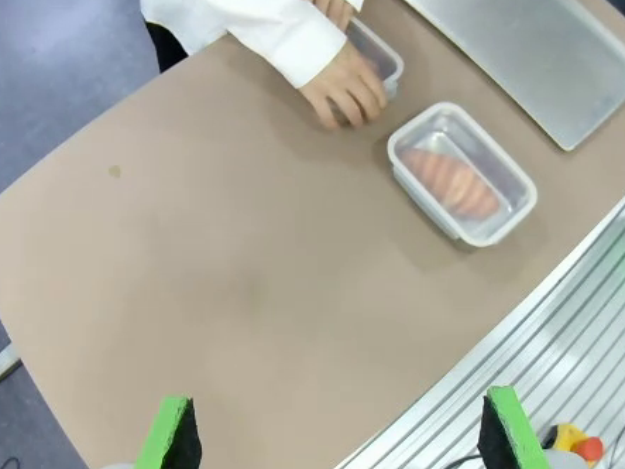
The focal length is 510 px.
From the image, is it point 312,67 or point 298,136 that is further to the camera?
point 298,136

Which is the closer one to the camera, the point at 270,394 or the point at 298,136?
the point at 270,394

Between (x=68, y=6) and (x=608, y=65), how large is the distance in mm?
2056

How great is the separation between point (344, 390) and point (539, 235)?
1.135ft

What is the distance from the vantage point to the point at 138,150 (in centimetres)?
70.3

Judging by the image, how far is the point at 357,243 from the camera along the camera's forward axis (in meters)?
0.664

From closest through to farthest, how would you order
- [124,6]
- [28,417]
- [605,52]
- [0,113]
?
[605,52] < [28,417] < [0,113] < [124,6]

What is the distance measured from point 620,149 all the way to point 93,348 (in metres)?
0.844

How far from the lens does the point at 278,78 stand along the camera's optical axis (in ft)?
2.445

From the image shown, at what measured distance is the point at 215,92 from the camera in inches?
28.98

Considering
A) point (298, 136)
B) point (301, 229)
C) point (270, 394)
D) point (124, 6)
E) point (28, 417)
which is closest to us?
point (270, 394)

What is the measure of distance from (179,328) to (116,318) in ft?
0.290

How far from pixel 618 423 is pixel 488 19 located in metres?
0.732

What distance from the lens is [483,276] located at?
651 millimetres

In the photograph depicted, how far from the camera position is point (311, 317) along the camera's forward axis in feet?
2.071

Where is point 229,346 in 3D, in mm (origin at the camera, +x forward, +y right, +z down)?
(617, -104, 138)

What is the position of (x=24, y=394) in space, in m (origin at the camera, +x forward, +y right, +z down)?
(1.403, -0.927, 0.495)

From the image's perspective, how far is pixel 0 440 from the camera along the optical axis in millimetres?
1352

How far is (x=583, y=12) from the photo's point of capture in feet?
2.677

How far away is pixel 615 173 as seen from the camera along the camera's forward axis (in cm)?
70.9

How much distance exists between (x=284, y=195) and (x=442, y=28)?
39.1 centimetres

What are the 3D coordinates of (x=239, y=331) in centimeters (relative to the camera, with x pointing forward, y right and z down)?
(62.4, -9.2, 11.9)

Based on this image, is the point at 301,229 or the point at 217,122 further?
the point at 217,122
